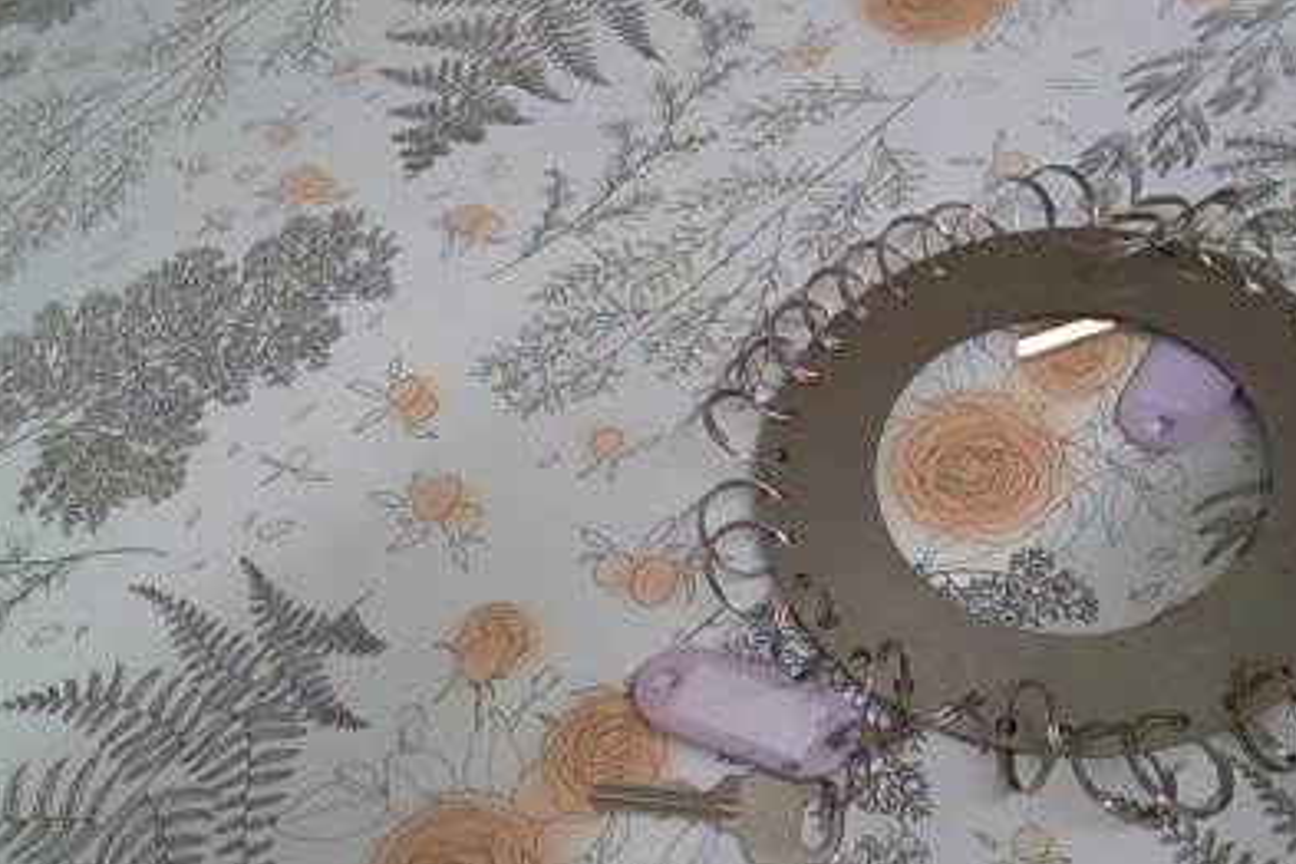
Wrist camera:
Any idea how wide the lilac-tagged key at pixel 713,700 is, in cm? 2.0 centimetres
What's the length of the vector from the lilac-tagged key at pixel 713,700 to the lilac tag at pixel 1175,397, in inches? 5.0 inches
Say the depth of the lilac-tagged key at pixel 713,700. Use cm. 27.1 centimetres
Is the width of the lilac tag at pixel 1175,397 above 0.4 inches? yes
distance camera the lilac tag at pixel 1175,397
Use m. 0.295 metres
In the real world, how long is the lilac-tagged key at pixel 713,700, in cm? 4.9 centimetres
